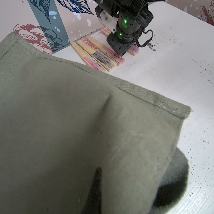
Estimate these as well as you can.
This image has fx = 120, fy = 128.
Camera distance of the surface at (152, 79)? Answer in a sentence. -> It's about 398 mm away.
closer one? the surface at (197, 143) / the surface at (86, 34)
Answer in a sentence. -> The surface at (197, 143) sits closer.
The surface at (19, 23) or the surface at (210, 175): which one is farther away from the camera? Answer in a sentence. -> I'd go with the surface at (19, 23).
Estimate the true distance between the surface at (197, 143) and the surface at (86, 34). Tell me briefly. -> Looks like 567 mm.
